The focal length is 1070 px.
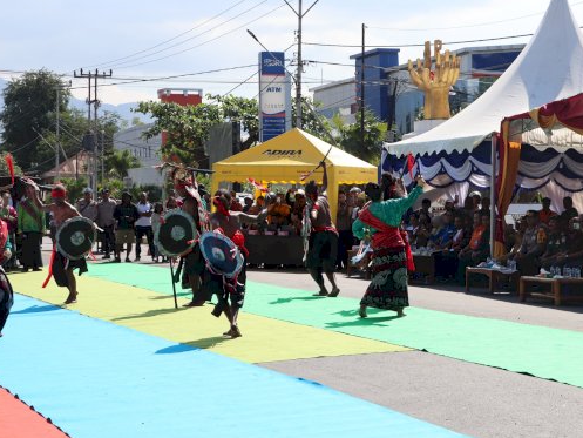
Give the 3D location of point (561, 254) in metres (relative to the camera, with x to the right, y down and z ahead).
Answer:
(4.64, 0.61, 18.21)

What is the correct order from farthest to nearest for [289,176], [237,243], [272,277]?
1. [289,176]
2. [272,277]
3. [237,243]

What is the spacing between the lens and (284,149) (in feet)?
97.2

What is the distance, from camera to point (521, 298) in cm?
1750

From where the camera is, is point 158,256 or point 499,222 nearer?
point 499,222

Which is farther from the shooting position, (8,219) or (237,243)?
(8,219)

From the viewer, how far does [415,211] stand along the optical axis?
81.6 ft

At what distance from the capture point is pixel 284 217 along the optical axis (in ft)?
84.4

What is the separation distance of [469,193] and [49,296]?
12.3m

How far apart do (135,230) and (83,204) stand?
181cm

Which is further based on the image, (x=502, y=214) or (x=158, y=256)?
(x=158, y=256)

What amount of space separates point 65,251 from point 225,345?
528 cm

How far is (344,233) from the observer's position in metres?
24.0

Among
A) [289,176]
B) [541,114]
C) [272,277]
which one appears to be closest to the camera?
[541,114]

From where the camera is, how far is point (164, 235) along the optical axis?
14143mm

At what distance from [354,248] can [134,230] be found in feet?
26.9

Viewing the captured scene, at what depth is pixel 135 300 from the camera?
17.7m

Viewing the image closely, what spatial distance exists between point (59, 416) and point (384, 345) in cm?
455

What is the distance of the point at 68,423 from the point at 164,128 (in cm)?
6403

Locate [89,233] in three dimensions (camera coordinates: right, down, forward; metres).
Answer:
(-3.07, 0.22, 16.39)

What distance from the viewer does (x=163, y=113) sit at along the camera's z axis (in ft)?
232

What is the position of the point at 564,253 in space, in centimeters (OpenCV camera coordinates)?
(471, 59, 1822)

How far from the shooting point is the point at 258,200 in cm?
2742
